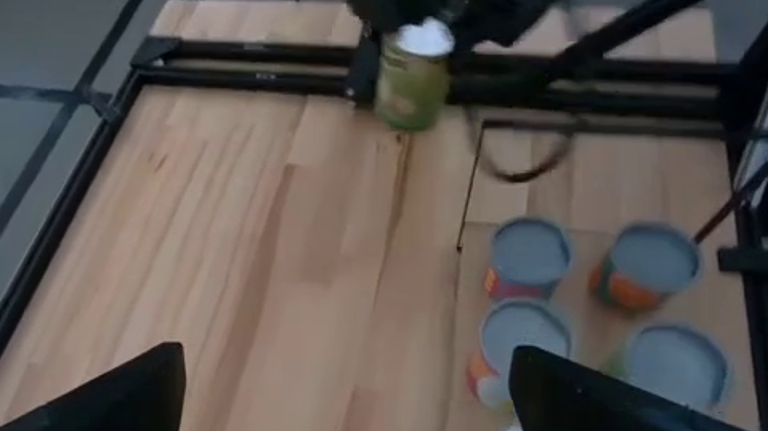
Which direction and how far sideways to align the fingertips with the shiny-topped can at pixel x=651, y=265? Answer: 0.257 metres right
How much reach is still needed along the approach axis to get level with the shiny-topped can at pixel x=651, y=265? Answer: 0.291 metres
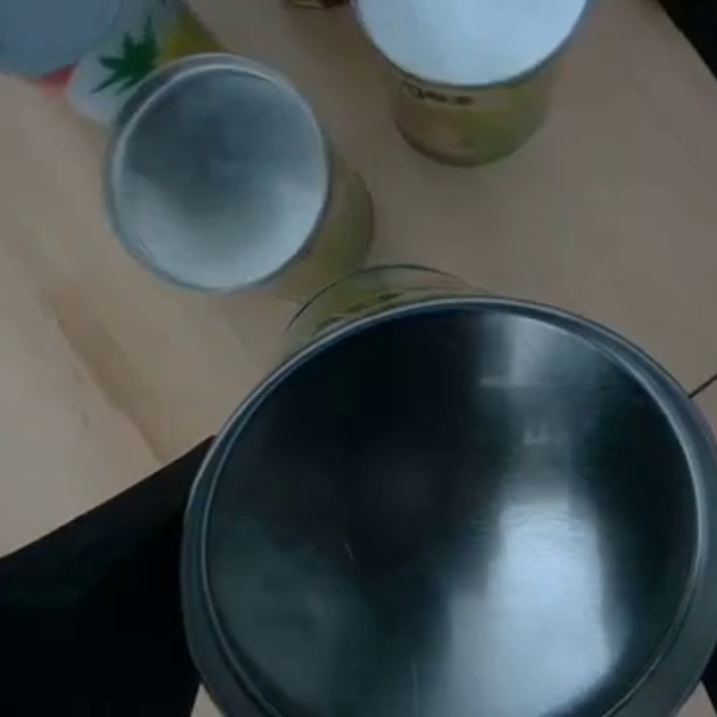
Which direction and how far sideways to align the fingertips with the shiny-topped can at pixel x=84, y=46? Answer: 0.110 metres left
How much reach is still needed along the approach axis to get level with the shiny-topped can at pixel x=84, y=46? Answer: 0.130 metres
